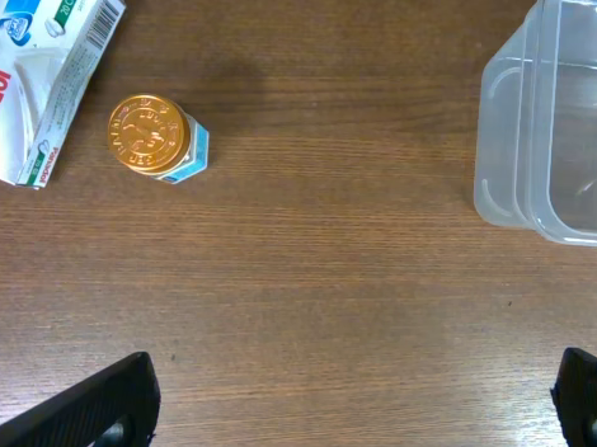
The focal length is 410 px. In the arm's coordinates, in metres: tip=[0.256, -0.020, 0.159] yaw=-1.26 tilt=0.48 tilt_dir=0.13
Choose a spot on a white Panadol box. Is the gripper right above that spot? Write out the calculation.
White Panadol box: at (42, 36)
Spot straight below the gripper: (335, 284)
Error right in the image ≈ -0.160 m
Error up in the image ≈ 0.137 m
Image right, in the arm's axes = (cos(yaw), sin(yaw)) = (cos(-1.26), sin(-1.26)) = (0.306, -0.952)
Image up, in the arm's axes = (-sin(yaw), cos(yaw)) = (0.952, 0.306)
Move = error right * image right + error up * image up = -0.160 * (0.306, -0.952) + 0.137 * (0.952, 0.306) = (0.081, 0.194) m
Target = tip + move = (0.256, -0.020) + (0.081, 0.194) = (0.337, 0.174) m
Distance to move = sqrt(0.081^2 + 0.194^2) = 0.210 m
Lined up (within 0.02 m)? 0.210 >= 0.02, so no
